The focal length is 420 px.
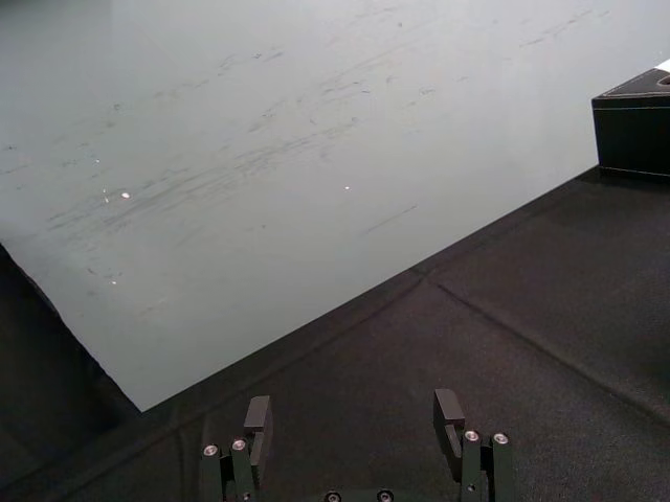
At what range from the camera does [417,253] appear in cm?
79.5

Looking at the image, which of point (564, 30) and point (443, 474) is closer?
point (443, 474)

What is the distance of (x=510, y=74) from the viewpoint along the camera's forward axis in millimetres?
738

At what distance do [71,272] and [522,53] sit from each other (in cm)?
83.7

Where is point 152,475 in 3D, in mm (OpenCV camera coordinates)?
(-198, 239, 438)

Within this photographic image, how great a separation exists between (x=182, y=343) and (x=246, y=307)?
0.406 feet

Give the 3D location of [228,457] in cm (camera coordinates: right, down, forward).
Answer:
(-3.9, 7.3, 14.6)

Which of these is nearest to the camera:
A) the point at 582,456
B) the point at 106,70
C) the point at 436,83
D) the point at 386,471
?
the point at 582,456

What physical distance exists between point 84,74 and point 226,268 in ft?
1.125

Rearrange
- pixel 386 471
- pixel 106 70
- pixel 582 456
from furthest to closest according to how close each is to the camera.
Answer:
pixel 106 70 > pixel 386 471 > pixel 582 456

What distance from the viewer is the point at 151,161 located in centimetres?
61.5

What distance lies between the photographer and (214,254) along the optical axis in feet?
2.236

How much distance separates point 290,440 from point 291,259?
1.215 ft

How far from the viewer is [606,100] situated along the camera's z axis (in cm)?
51.8

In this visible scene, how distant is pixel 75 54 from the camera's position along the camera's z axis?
0.562 meters

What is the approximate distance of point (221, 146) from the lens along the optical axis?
635 mm

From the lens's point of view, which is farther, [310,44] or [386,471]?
[310,44]

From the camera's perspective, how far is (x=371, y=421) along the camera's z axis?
377mm

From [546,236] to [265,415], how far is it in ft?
1.483

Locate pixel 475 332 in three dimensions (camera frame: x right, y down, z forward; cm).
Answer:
(13.9, 8.2, 42.0)

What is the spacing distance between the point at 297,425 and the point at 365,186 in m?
0.431

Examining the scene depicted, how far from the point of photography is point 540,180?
2.756 feet

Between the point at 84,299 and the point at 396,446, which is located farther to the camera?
the point at 84,299
